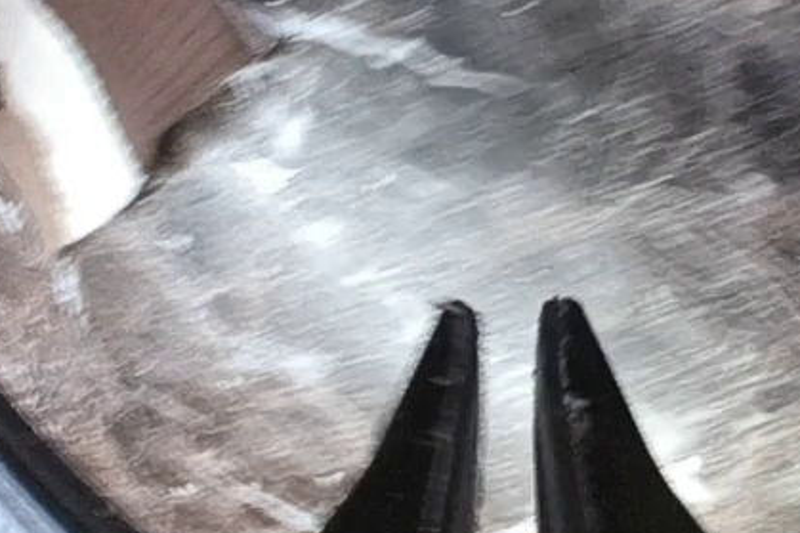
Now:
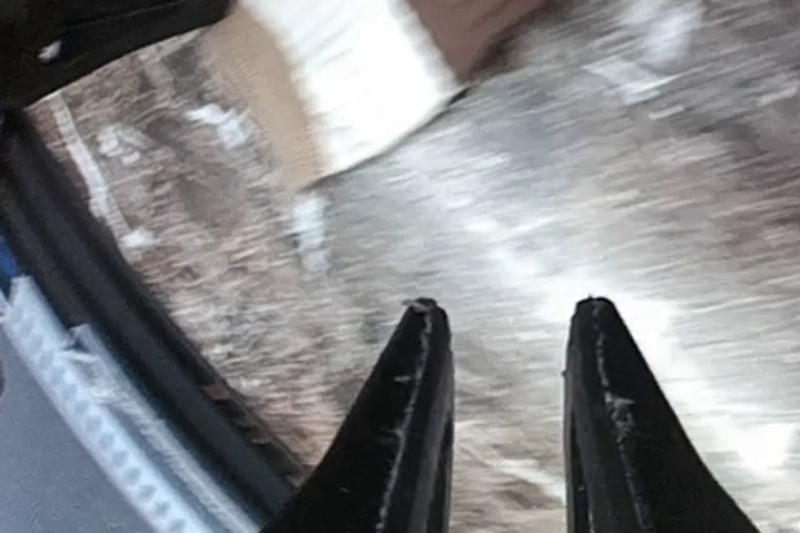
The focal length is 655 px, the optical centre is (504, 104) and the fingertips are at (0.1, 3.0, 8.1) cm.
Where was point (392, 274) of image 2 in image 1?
[130, 334]
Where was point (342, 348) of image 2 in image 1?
[110, 395]
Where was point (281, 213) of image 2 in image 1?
[51, 287]
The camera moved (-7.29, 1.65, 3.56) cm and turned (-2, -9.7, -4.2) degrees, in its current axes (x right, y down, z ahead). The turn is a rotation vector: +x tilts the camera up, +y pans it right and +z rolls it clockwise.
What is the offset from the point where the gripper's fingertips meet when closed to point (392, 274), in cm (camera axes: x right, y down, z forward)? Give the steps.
Match in image 1: (130, 334)
Lens distortion: too large to triangulate
Depth by eye ≈ 19.2 cm
Right of the camera ≈ -3.4 cm
Down from the camera ≈ 5.1 cm
Offset = (right, down, depth) − fingertips = (-3.4, 5.1, 19.2) − (0.1, 3.0, 8.1) = (-3.5, 2.1, 11.1) cm
Would closing now pinch that exact spot? no
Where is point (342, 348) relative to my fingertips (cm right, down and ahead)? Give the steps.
Match in image 1: (110, 395)
Lens distortion: too large to triangulate
Depth by eye ≈ 20.0 cm
Right of the camera ≈ -5.3 cm
Down from the camera ≈ 8.0 cm
Offset = (right, down, depth) − fingertips = (-5.3, 8.0, 20.0) − (0.1, 3.0, 8.1) = (-5.4, 5.0, 11.9) cm
Would closing now pinch that exact spot? no
